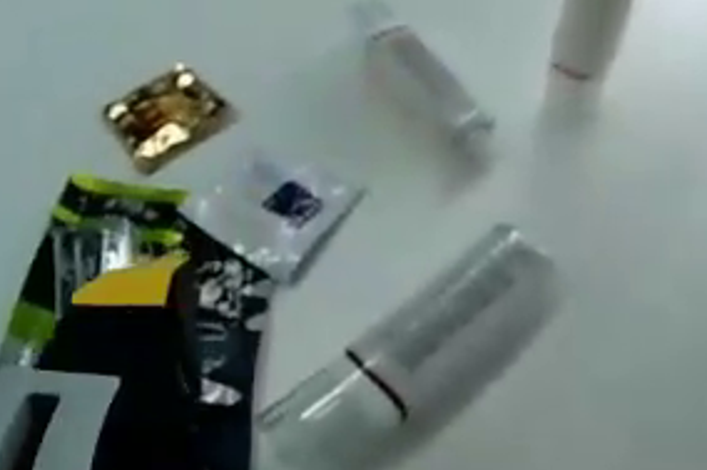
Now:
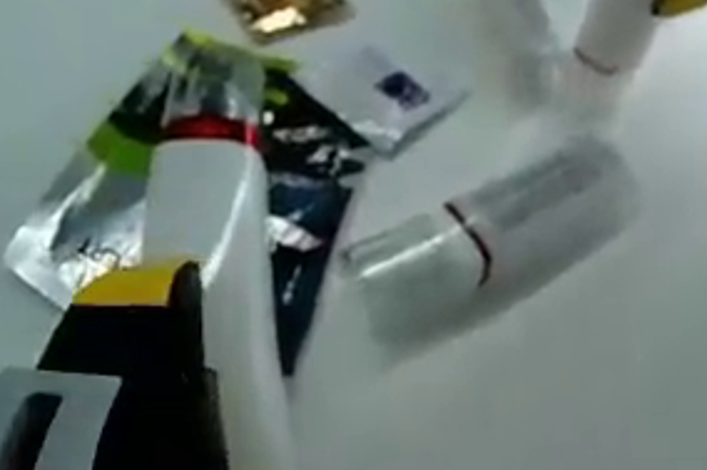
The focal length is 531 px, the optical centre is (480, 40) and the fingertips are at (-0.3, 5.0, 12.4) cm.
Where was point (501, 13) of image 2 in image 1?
[395, 83]
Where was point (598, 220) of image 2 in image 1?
[521, 317]
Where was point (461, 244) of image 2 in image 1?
[368, 392]
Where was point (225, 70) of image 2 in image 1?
[114, 215]
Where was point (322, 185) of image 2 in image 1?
[230, 332]
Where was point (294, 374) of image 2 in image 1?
out of view
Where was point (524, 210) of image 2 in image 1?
[430, 338]
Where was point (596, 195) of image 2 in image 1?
[510, 299]
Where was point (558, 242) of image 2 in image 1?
[479, 358]
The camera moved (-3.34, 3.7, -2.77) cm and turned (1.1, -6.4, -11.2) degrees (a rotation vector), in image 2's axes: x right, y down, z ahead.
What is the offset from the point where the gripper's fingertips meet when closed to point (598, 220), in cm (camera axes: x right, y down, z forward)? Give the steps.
In image 1: (521, 317)
Lens distortion: too large to triangulate
Depth by eye ≈ 19.9 cm
Right of the camera ≈ 4.7 cm
Down from the camera ≈ 7.1 cm
Offset = (right, down, depth) - fingertips = (4.7, 7.1, 19.9) - (-0.3, 5.0, 12.4) = (5.0, 2.1, 7.5) cm
Would closing now pinch that exact spot? no
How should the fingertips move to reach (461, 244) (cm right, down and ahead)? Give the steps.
In image 1: (368, 392)
Lens distortion: too large to triangulate
Depth by eye ≈ 16.2 cm
Right of the camera ≈ -0.6 cm
Down from the camera ≈ 6.6 cm
Offset = (right, down, depth) - fingertips = (-0.6, 6.6, 16.2) - (-0.3, 5.0, 12.4) = (-0.3, 1.6, 3.8) cm
Would closing now pinch that exact spot? no
